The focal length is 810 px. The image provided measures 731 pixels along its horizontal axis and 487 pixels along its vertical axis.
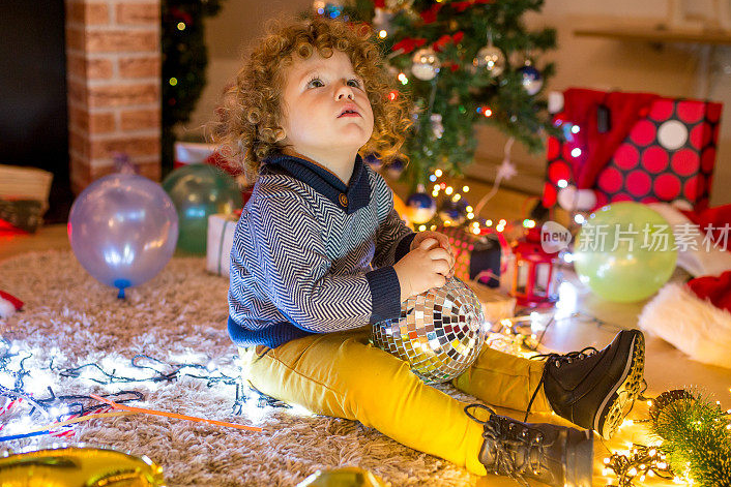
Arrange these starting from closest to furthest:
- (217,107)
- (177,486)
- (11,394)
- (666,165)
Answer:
(177,486) → (11,394) → (217,107) → (666,165)

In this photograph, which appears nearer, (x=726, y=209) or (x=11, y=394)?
(x=11, y=394)

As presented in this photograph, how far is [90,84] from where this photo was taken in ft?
9.04

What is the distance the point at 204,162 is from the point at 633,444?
1.61 m

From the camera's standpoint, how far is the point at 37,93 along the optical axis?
300cm

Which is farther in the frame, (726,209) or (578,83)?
(578,83)

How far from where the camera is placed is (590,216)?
6.81 ft

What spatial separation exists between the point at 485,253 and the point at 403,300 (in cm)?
78

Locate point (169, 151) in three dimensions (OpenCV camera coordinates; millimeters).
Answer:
(-794, -373, 3264)

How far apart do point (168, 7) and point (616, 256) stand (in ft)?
6.56

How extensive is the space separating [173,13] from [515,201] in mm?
1578

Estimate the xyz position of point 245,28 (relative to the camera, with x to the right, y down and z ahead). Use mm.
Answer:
(-604, -1087, 4071)

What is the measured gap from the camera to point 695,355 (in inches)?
69.8

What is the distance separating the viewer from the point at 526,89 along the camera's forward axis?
2461 mm

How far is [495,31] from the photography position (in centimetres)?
242

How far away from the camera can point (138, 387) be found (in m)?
1.52

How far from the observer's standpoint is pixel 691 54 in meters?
3.22

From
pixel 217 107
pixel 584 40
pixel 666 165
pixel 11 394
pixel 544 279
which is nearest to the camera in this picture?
pixel 11 394

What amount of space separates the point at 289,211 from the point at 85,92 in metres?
1.72

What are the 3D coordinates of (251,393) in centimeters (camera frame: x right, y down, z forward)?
(-21, 28, 151)

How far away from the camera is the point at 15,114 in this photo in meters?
2.98

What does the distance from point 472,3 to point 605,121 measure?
658mm
